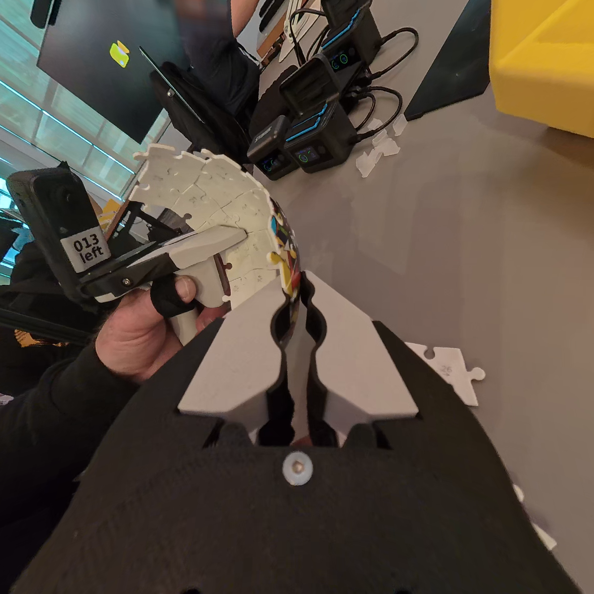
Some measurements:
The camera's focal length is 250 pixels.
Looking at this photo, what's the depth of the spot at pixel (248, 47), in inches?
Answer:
106.6
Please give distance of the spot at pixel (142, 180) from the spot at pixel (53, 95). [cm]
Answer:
526.4
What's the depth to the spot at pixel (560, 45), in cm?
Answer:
10.7
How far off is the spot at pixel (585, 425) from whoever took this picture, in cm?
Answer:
9.2
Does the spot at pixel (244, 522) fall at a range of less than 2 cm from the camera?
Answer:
No.
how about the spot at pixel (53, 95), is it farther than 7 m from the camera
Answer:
No.
